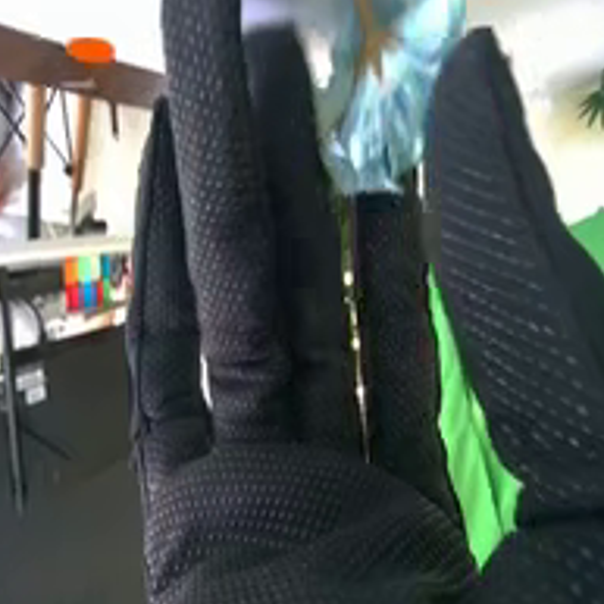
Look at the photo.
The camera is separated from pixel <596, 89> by 7.5 inches.
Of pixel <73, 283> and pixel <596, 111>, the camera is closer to pixel <596, 111>.
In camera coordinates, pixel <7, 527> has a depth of 22.5 inches.
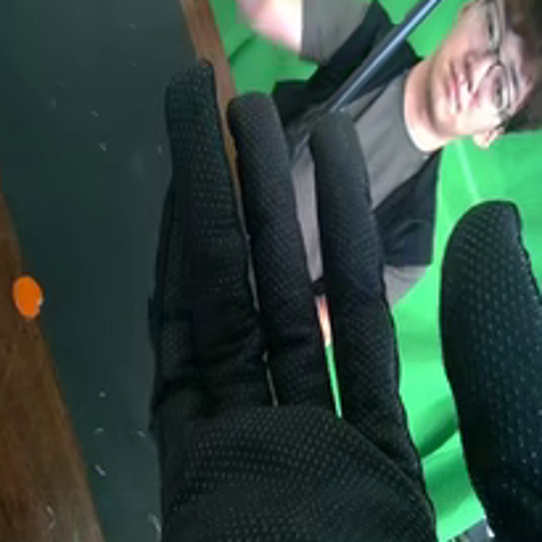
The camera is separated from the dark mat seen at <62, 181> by 7.6 inches.
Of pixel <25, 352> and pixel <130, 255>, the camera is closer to pixel <25, 352>.
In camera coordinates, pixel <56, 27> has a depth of 8.8 inches.
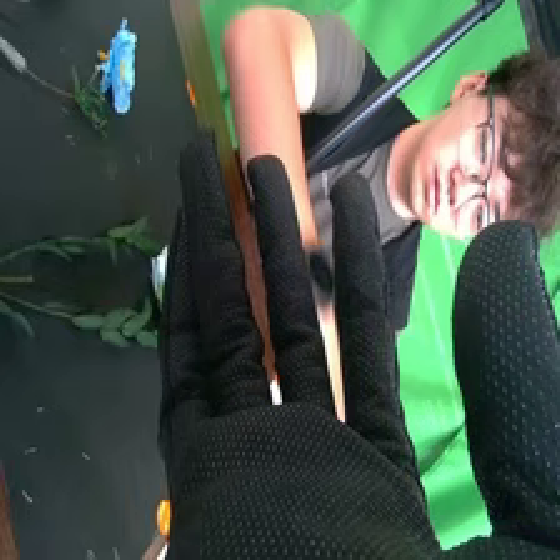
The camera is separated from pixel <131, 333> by 8.1 inches.
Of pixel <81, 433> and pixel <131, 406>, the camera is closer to pixel <81, 433>.
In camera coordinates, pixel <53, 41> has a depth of 8.2 inches.
